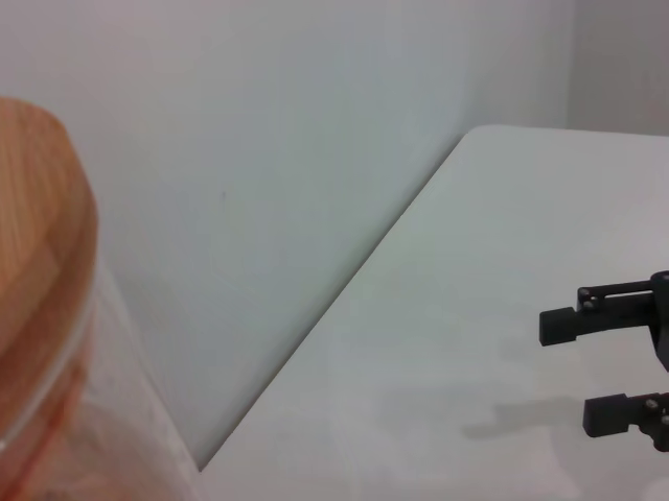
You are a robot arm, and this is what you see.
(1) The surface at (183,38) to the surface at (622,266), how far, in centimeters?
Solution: Roughly 38.1 cm.
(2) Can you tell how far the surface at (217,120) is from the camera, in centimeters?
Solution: That's 39.9 cm.
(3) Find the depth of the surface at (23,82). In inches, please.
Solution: 11.3 in or so.
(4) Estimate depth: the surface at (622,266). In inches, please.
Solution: Depth: 20.5 in.
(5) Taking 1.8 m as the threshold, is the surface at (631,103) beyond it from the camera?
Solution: no
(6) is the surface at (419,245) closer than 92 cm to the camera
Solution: yes
